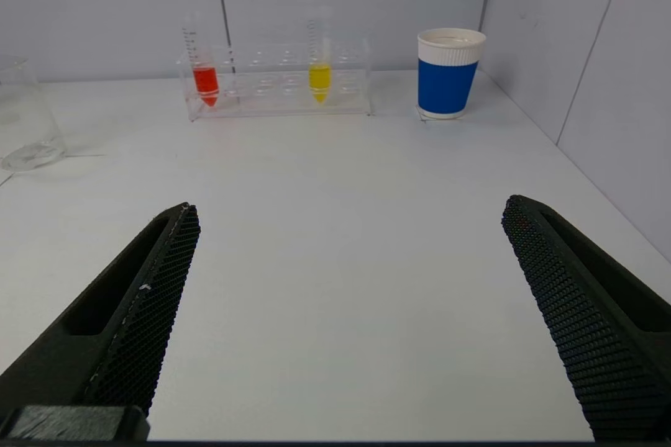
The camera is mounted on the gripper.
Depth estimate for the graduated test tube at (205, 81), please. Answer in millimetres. approx. 507 millimetres
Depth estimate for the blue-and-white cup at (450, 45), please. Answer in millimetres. approx. 443 millimetres
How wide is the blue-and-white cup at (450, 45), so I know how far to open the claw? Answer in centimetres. approx. 6.4 centimetres
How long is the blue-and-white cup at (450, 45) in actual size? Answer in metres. approx. 0.108 metres
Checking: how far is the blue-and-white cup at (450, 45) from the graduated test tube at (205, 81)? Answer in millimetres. approx. 295 millimetres
